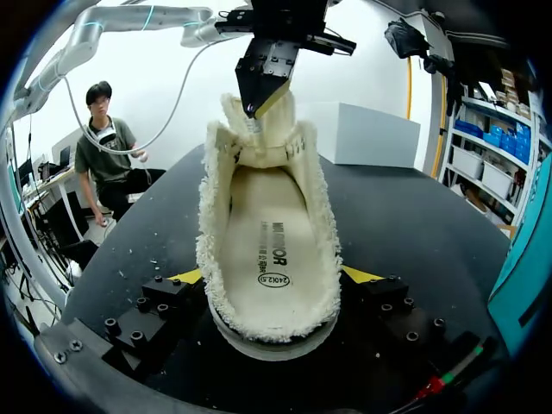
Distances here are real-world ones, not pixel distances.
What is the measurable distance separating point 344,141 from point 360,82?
151.6 centimetres

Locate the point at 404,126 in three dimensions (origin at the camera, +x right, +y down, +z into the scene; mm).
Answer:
(340, -210, 365)

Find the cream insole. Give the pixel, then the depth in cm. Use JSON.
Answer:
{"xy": [271, 250], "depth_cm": 12.1}

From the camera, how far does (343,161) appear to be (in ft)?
1.292

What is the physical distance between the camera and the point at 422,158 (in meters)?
1.602

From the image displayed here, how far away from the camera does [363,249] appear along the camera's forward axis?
0.505 ft

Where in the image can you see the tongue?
(284, 122)

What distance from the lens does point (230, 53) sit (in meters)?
1.075

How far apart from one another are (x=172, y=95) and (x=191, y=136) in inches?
17.17

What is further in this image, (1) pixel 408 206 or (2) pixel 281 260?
(1) pixel 408 206

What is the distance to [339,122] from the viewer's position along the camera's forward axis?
347mm

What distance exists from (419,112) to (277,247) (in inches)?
95.41

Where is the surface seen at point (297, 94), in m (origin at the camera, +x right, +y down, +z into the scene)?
(0.167, -0.936, 1.337)

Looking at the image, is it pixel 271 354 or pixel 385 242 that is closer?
pixel 271 354

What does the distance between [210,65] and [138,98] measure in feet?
2.370

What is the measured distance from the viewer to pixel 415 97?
55.99 inches

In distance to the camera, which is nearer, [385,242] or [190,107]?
[385,242]

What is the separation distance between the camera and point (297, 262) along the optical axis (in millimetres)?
107

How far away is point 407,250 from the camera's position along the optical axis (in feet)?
0.482
